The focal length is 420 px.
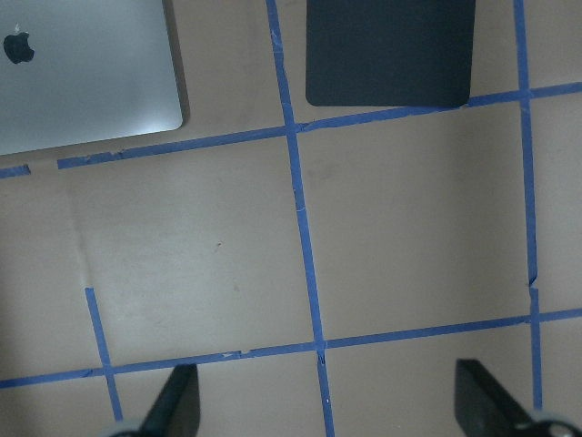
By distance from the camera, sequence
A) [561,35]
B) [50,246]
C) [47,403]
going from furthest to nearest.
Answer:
[47,403], [50,246], [561,35]

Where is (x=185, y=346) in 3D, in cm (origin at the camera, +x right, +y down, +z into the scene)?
(-12.2, 14.5, 48.0)

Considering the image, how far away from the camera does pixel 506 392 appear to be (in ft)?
0.398

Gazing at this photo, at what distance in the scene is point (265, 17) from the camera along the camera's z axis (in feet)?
1.374

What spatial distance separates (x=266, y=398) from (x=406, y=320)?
0.603ft

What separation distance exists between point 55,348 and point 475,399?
0.492 m

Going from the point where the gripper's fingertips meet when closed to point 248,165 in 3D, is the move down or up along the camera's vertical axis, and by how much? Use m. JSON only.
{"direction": "up", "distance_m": 0.114}

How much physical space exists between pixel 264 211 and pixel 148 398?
0.259 metres

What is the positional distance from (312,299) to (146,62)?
299 mm

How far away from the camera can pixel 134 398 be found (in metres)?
0.492

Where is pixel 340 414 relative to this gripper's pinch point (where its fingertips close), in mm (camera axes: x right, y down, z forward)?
(43, 169, 329)

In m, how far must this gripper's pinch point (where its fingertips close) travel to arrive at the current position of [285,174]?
0.303

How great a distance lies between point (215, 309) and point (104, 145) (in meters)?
0.211

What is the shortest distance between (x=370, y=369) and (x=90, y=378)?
0.323 metres

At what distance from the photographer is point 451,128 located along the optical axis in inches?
17.03

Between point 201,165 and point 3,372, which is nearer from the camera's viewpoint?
point 201,165

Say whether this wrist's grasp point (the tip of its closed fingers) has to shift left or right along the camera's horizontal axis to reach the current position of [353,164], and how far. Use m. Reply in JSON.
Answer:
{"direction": "right", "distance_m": 0.051}

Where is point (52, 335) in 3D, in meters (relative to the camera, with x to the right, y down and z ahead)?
(-0.274, 0.133, 0.481)

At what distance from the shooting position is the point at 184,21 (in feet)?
1.381

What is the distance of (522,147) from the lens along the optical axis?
1.424 feet

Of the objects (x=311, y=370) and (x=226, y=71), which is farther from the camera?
(x=311, y=370)

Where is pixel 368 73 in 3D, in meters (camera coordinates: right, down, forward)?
(0.076, -0.145, 0.424)

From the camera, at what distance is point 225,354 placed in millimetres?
480

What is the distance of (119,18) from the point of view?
0.414m

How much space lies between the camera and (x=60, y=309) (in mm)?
476

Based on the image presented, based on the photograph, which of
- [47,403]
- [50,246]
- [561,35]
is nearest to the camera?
[561,35]

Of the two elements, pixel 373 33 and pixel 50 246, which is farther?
pixel 50 246
